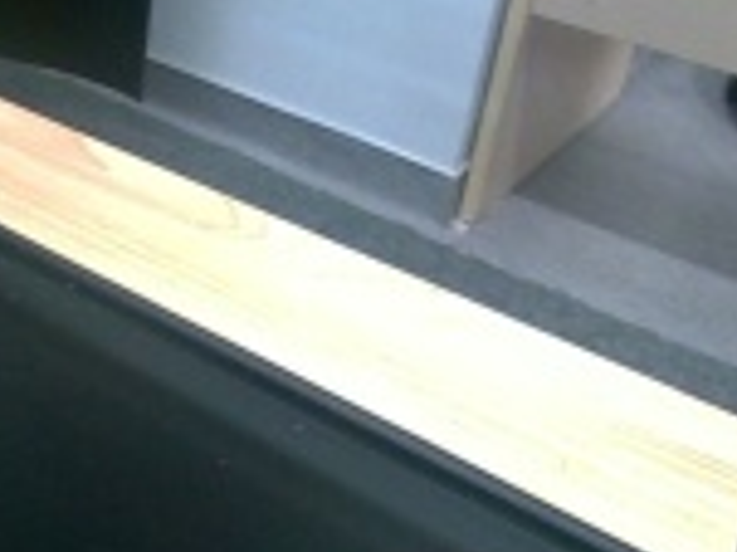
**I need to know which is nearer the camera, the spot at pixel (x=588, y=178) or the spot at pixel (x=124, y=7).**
The spot at pixel (x=124, y=7)

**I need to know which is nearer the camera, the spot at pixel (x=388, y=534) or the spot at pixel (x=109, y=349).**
The spot at pixel (x=388, y=534)

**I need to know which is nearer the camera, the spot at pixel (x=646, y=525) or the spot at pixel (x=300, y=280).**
The spot at pixel (x=646, y=525)

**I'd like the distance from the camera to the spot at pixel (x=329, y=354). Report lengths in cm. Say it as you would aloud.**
Thirty-seven centimetres

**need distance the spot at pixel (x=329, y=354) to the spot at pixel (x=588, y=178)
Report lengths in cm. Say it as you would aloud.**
One hundred fifty-two centimetres

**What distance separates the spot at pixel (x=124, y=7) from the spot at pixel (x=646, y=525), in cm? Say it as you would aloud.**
One hundred twenty-six centimetres

